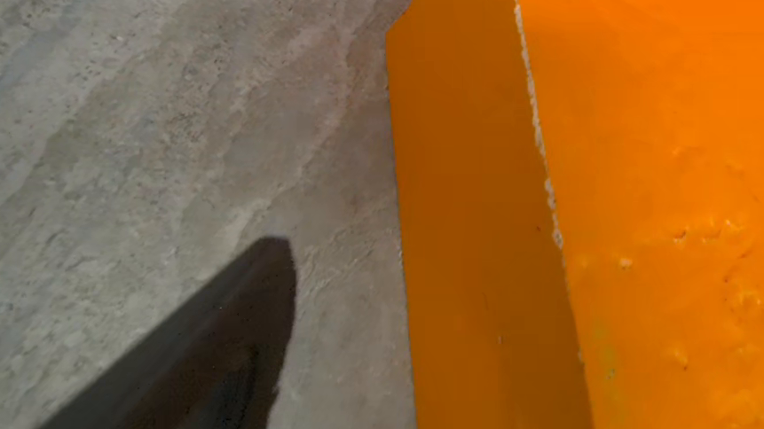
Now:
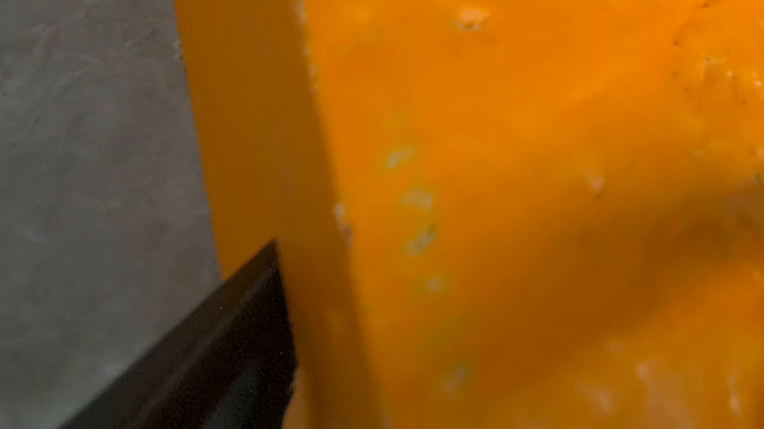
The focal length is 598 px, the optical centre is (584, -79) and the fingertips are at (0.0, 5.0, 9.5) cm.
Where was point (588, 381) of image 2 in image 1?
out of view
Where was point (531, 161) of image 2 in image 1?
[652, 342]
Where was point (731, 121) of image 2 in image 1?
[760, 333]
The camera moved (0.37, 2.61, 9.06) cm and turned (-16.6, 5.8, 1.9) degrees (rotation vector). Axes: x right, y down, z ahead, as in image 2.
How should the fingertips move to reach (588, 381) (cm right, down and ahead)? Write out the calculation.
Same point in image 1: out of view, so can't triangulate
Depth by eye ≈ 7.9 cm
Right of the camera ≈ 0.1 cm
Down from the camera ≈ 5.7 cm
Offset = (right, down, depth) − fingertips = (0.1, 5.7, 7.9) − (0.0, 5.0, 9.5) = (0.1, 0.7, -1.6) cm
Between the fingers? yes
